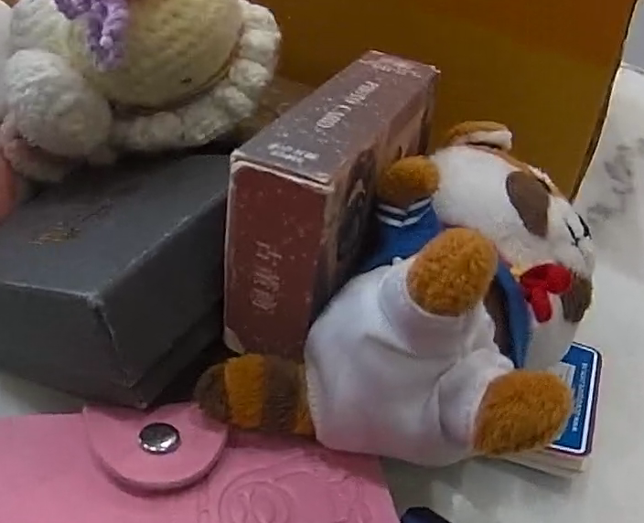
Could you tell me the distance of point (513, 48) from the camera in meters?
0.235

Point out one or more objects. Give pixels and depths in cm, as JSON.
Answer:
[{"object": "cat plush", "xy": [461, 316], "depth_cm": 12.9}, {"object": "crochet doll", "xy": [149, 34], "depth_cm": 16.8}, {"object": "grey box", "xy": [77, 272], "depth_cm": 14.7}, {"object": "brown box", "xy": [315, 208], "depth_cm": 14.0}]

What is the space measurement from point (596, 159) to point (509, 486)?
8.73 inches

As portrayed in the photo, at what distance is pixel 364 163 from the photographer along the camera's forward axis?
0.156 meters

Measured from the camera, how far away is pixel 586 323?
240 mm

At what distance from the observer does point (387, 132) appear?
16.5cm

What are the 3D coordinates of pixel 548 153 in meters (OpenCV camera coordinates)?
(0.089, -0.043, 0.255)

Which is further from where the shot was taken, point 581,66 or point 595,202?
point 595,202

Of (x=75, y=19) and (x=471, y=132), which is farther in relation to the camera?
(x=471, y=132)

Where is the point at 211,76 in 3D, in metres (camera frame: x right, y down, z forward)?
(-0.029, -0.052, 0.187)

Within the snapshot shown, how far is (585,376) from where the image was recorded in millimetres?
204

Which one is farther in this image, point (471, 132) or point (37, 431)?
point (471, 132)

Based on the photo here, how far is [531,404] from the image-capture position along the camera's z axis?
129 millimetres

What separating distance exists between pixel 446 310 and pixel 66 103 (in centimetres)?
11.6

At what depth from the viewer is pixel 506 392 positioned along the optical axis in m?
0.131

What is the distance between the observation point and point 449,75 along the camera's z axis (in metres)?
0.250

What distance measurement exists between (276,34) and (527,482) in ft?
0.486
